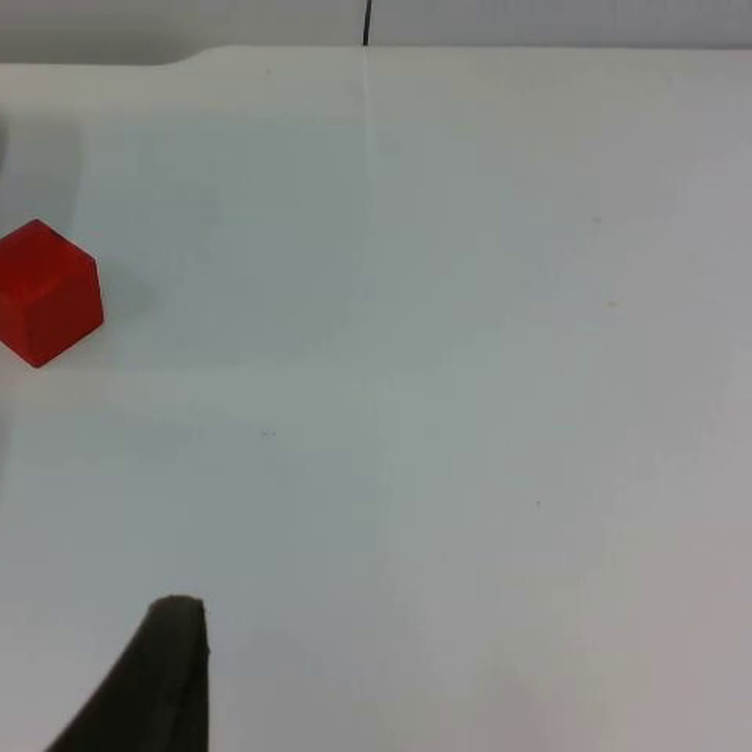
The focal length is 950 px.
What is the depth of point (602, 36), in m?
0.721
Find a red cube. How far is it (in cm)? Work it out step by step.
Pixel: (33, 290)
Edge pixels: (6, 237), (70, 346)
Span in pixels = √((70 - 6)² + (346 - 237)²) = 126 px
Physical span ≈ 6.7 cm
Distance from the camera = focal length × physical span / span in pixels = 950 × 6.7 / 126 = 50.5 cm
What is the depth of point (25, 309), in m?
0.485
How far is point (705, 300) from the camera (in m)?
0.550
